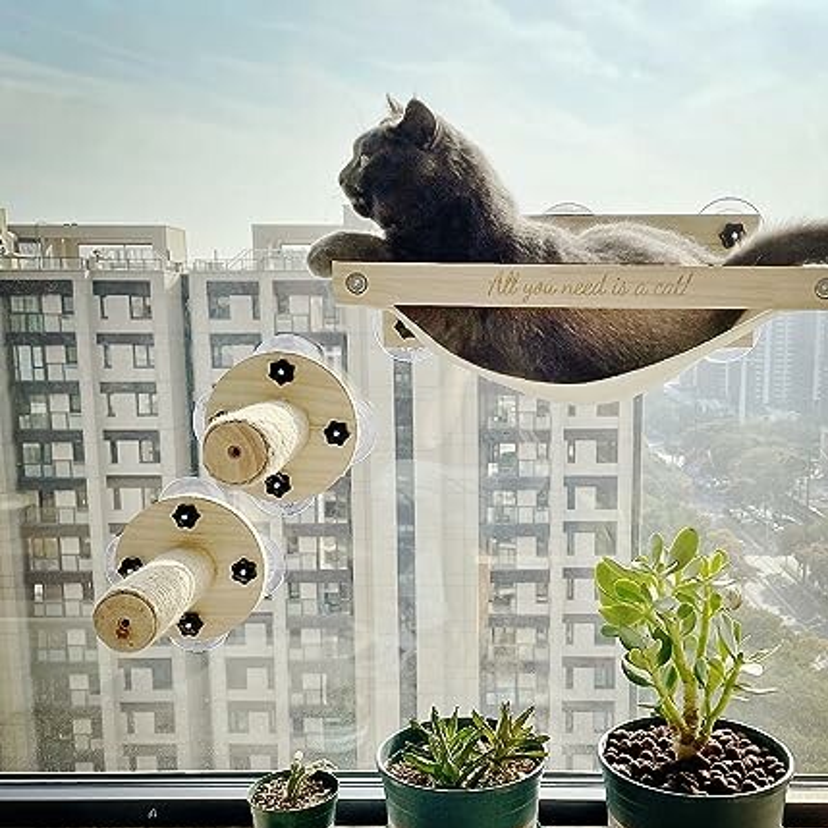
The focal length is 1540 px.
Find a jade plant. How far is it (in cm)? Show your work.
Position in the image: (680, 634)
Opposite edges: (651, 539), (709, 738)
Size in the image = sqrt((709 - 651)^2 + (738 - 539)^2) = 207 px
Physical size: about 20.1 cm
Distance = focal length * physical size / size in the image = 1540 * 20.1 / 207 = 149.5 cm
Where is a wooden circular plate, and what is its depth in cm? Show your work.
Position in the image: (313, 404)
Opposite edges: (253, 356), (334, 481)
Size in the image = sqrt((334 - 253)^2 + (481 - 356)^2) = 149 px
Physical size: about 14.1 cm
Distance = focal length * physical size / size in the image = 1540 * 14.1 / 149 = 145.7 cm
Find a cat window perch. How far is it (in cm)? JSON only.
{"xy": [599, 296], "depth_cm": 137.0}
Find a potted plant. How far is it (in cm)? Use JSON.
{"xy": [690, 742], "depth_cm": 149.7}
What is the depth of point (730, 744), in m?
1.536
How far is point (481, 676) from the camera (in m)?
1.727
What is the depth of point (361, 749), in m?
1.729
